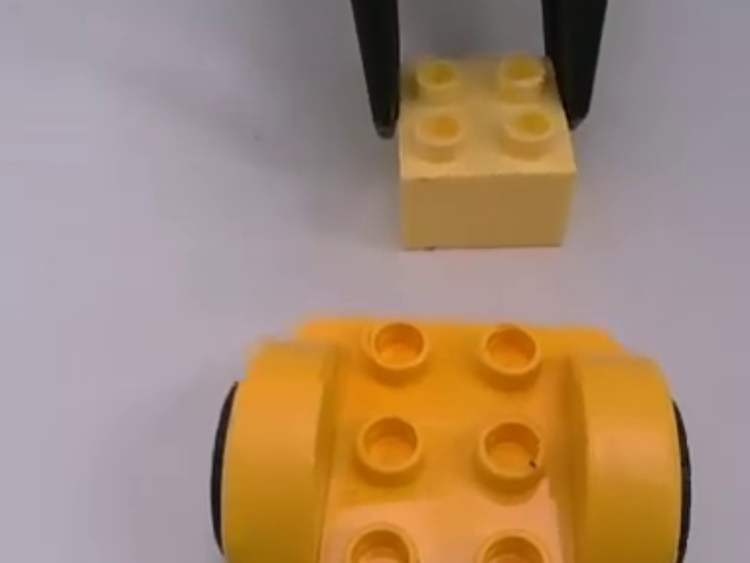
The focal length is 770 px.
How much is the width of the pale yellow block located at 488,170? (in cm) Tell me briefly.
Probably around 3.1 centimetres.

